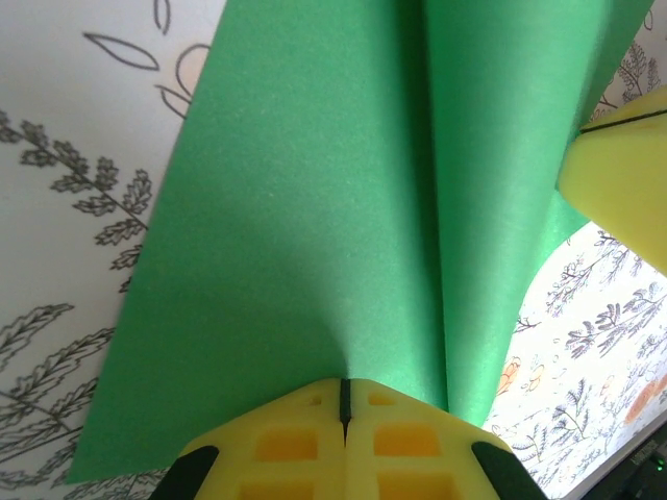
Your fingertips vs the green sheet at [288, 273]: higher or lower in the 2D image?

lower

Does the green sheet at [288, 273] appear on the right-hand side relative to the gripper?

no

